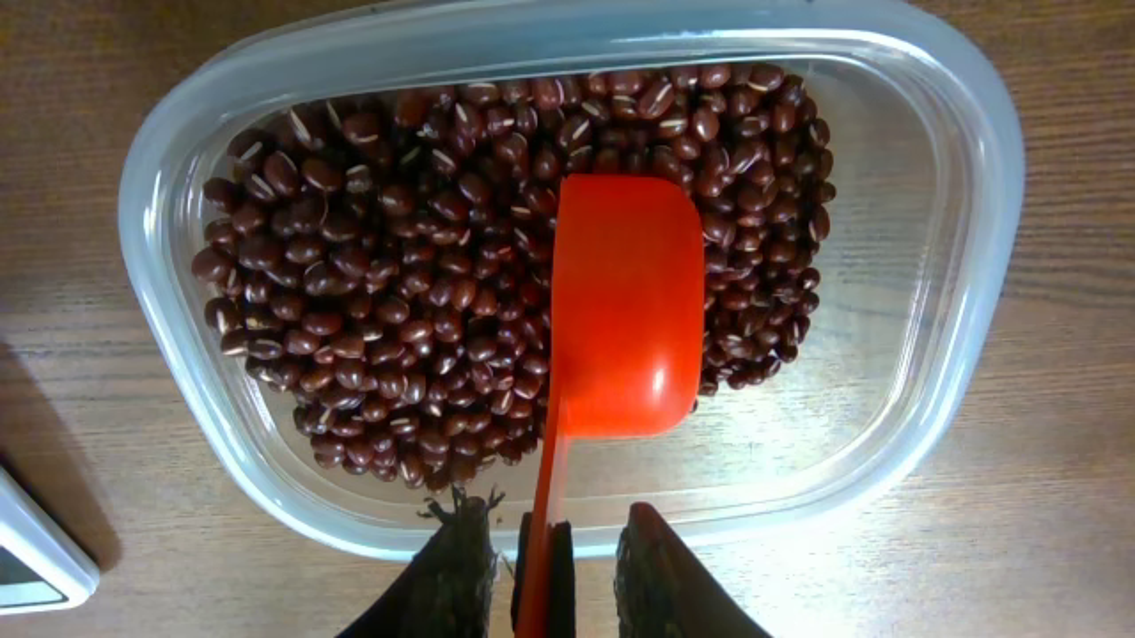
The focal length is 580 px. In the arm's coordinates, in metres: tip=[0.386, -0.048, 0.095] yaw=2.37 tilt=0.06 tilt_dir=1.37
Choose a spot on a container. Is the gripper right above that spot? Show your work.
Container: pixel (790, 449)
Going straight down, the gripper lands at: (558, 444)
Gap right in the picture ≈ 0.092 m
Gap up in the picture ≈ -0.073 m
Picture right, in the arm's axes = (cos(yaw), sin(yaw)) = (cos(2.37), sin(2.37)) = (-0.717, 0.697)
Picture up, in the arm's axes = (-sin(yaw), cos(yaw)) = (-0.697, -0.717)
Move = gap right · picture right + gap up · picture up = 0.092 · (-0.717, 0.697) + (-0.073) · (-0.697, -0.717) = (-0.015, 0.116) m
Goal = tip + move = (0.386, -0.048) + (-0.015, 0.116) = (0.371, 0.068) m
Distance to move = √((-0.015)² + 0.116²) = 0.117 m
Lined up (within 0.02 m)? 0.117 ≥ 0.02, so no
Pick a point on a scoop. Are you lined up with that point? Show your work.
Scoop: pixel (628, 275)
Going straight down, the gripper lands at: (558, 444)
Gap right in the picture ≈ 0.013 m
Gap up in the picture ≈ 0.031 m
Picture right, in the arm's axes = (cos(yaw), sin(yaw)) = (cos(2.37), sin(2.37)) = (-0.717, 0.697)
Picture up, in the arm's axes = (-sin(yaw), cos(yaw)) = (-0.697, -0.717)
Move = gap right · picture right + gap up · picture up = 0.013 · (-0.717, 0.697) + 0.031 · (-0.697, -0.717) = (-0.031, -0.013) m
Goal = tip + move = (0.386, -0.048) + (-0.031, -0.013) = (0.355, -0.061) m
Distance to move = √((-0.031)² + (-0.013)²) = 0.034 m
Lined up (within 0.02 m)? 0.034 ≥ 0.02, so no
